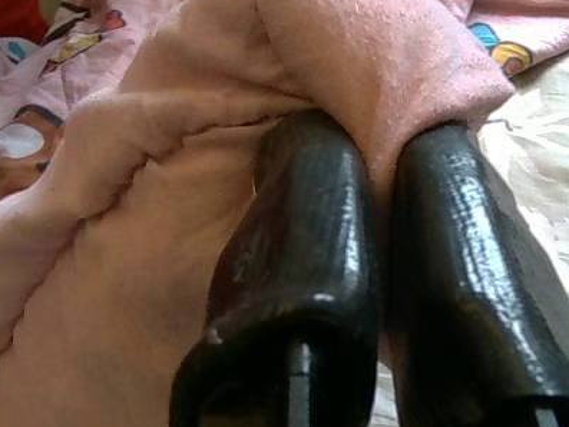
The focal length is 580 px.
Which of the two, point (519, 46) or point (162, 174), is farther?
point (519, 46)

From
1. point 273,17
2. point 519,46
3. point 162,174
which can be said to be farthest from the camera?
point 519,46

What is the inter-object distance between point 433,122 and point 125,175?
0.207 ft

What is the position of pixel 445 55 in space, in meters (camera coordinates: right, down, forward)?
(0.022, -0.022, 0.076)

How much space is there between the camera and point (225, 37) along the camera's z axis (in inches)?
3.60

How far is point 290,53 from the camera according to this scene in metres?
0.084

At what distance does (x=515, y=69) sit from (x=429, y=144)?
53.2 cm

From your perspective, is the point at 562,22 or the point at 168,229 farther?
the point at 562,22

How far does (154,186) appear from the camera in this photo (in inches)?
4.22

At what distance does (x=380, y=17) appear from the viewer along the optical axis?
78 millimetres

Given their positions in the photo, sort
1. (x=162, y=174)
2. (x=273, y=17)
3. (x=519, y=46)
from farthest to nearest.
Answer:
1. (x=519, y=46)
2. (x=162, y=174)
3. (x=273, y=17)

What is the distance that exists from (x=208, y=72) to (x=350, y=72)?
2.9 centimetres

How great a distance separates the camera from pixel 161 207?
0.352 ft

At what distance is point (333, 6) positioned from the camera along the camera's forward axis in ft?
0.262

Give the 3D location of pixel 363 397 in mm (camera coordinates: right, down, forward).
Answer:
(11, 26, 79)

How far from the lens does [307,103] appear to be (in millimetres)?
87

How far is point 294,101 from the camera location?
89 millimetres

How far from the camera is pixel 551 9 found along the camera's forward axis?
0.574 metres

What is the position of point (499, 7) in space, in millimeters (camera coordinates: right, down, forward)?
(221, -213, 569)

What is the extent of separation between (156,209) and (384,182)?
0.173 feet

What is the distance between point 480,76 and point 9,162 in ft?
1.646

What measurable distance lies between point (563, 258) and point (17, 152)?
459 mm

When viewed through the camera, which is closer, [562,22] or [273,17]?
[273,17]
